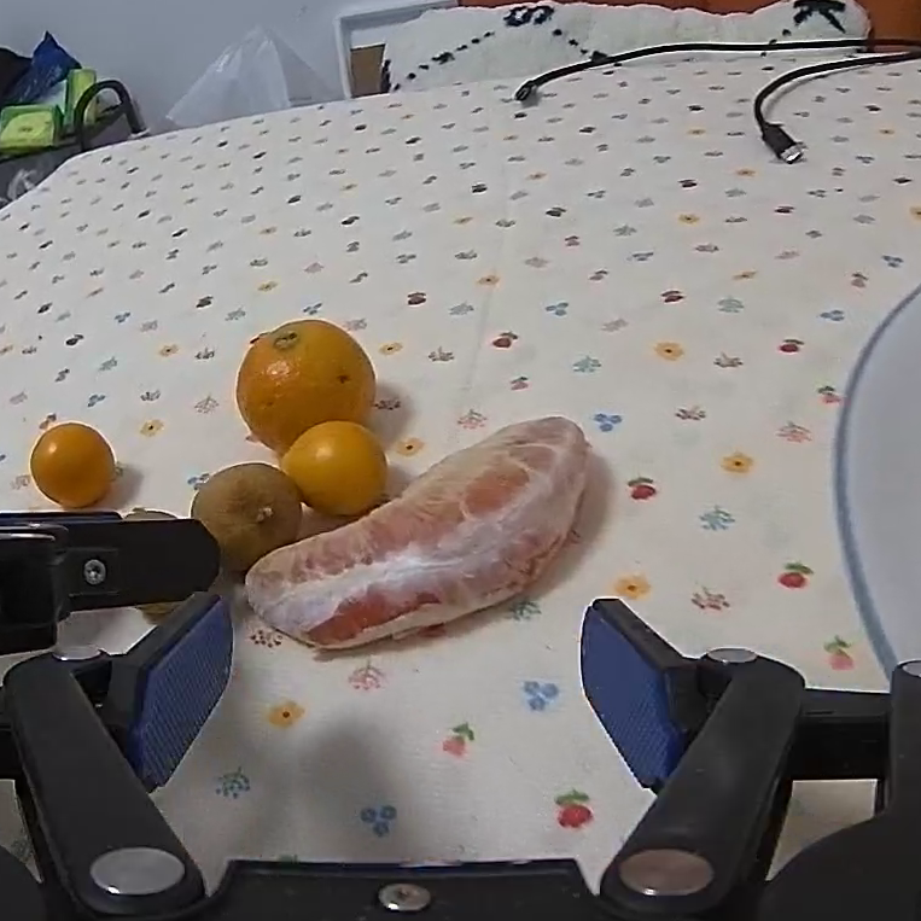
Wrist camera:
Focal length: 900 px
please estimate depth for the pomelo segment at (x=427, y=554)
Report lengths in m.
0.192 m.
